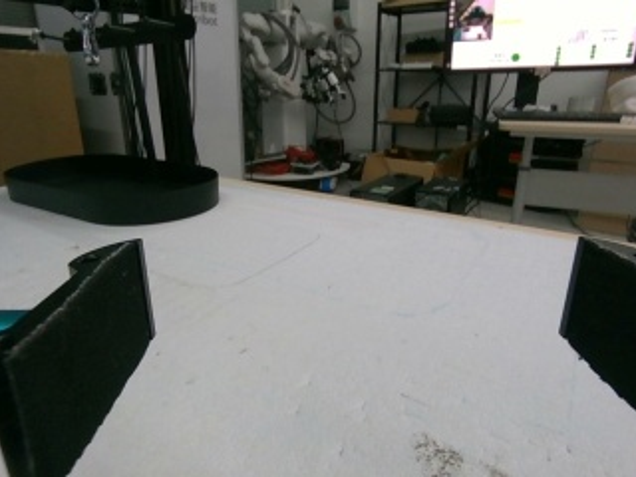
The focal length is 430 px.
**Question:** Which is further into the scene, the tabletop at <336, 328> or point <303, 44>? Reply in plain English.
**Answer:** Comparing point <303, 44> and the tabletop at <336, 328>, the more distant object is point <303, 44>.

**Question:** i need the depth for point <398, 106>
[metres] No need to be exact. Reply in plain English.
**Answer:** Looking through the camera, point <398, 106> is about 3.4 metres away.

**Question:** Is point <340, 374> nearer to the camera than point <225, 98>, or the other way round? Reply in plain English.
**Answer:** Between point <225, 98> and point <340, 374>, the one more in the foreground is point <340, 374>.

**Question:** If you measured from the camera, would point <249, 86> or point <165, 446> be closer? Reply in plain English.
**Answer:** Depth-wise, of point <249, 86> and point <165, 446>, the nearer is point <165, 446>.

**Question:** Compute the norm of the vector from point <303, 44> to the tabletop at <336, 328>. [metres] No need to be exact. Reply in plain English.
**Answer:** distance from point <303, 44> to the tabletop at <336, 328> is roughly 3.2 metres

**Question:** Determine whether point <493, 452> is located at a distance greater than 0.067 metres from the camera. True or false?
**Answer:** true

**Question:** Tell me how far it is between point <225, 98> and point <249, 86>. [metres] No need to be exact. Reply in plain English.
**Answer:** The segment joining point <225, 98> and point <249, 86> has a length of 0.6 metres.

**Question:** Report the point-to-point distance between point <340, 374> and point <398, 106>. [metres] No need to be exact. Reply in plain English.
**Answer:** Point <340, 374> and point <398, 106> sit about 3.4 metres from each other.

